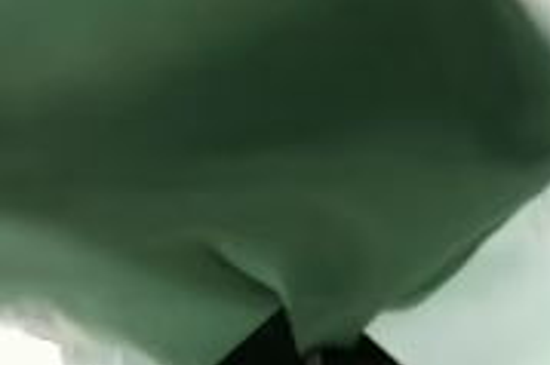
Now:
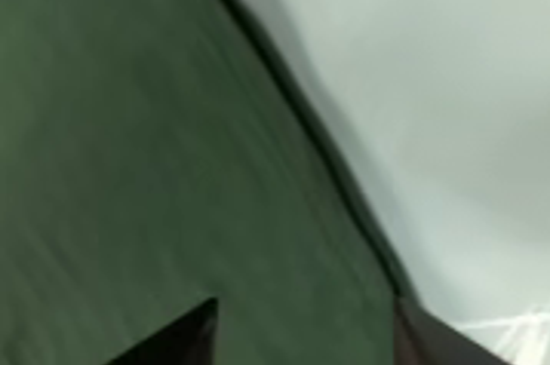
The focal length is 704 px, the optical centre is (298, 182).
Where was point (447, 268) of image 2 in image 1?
out of view
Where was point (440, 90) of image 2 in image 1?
out of view
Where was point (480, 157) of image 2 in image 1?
out of view
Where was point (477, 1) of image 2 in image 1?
out of view
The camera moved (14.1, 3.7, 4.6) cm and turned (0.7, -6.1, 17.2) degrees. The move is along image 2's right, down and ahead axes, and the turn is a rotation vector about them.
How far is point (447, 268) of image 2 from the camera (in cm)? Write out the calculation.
Match in image 1: out of view, so can't triangulate
Estimated depth ≈ 20.1 cm
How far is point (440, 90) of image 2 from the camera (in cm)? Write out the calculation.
Match in image 1: out of view, so can't triangulate
Estimated depth ≈ 17.6 cm
